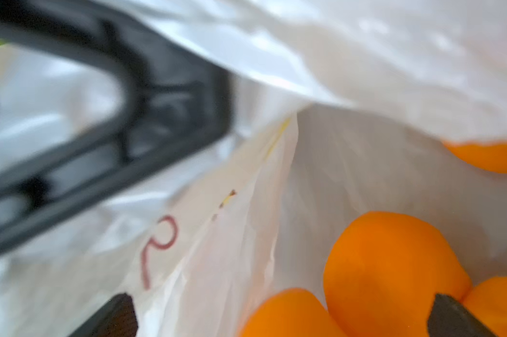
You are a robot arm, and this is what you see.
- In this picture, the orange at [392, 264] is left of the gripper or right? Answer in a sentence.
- Pretty sure it's right.
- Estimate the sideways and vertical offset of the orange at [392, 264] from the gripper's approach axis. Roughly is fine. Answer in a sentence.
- Move 5 centimetres right and 4 centimetres down.
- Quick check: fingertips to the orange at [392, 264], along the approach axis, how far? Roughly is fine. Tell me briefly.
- Around 5 centimetres to go.
